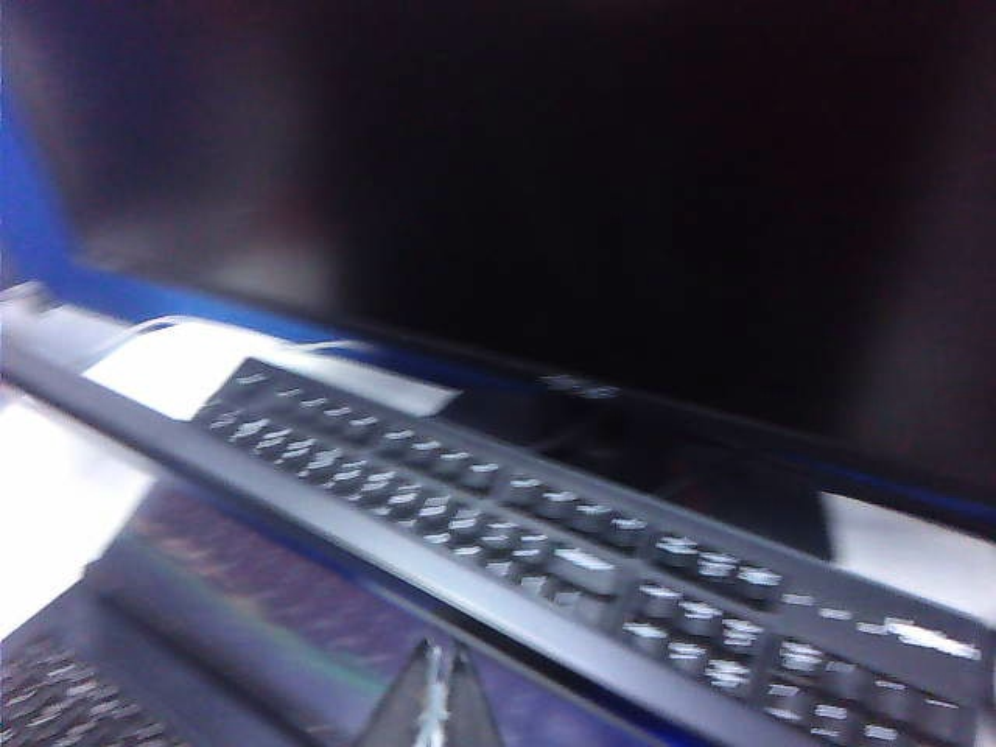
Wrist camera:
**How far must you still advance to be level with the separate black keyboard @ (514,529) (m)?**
Something like 0.212 metres.

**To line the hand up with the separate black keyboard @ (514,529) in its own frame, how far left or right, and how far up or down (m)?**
Move 0.008 metres to the right and 0.184 metres down.

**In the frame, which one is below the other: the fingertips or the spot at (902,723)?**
In the frame, the spot at (902,723) is below the fingertips.

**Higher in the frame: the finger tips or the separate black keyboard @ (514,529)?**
In the frame, the separate black keyboard @ (514,529) appears higher than the finger tips.

